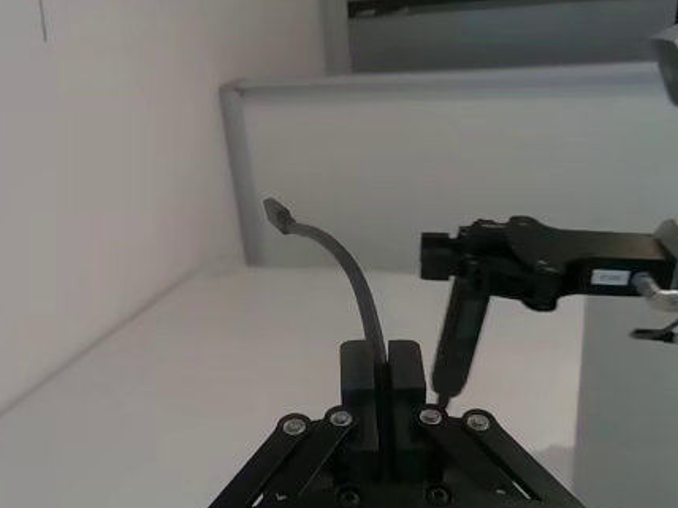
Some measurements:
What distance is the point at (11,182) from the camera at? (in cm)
65.0
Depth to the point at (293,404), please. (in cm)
66.0
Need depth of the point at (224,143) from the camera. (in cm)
107.0
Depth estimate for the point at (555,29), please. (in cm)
134.2
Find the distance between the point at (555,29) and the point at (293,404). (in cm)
106.6
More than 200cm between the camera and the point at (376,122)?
No.
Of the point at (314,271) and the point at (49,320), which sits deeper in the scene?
point at (314,271)
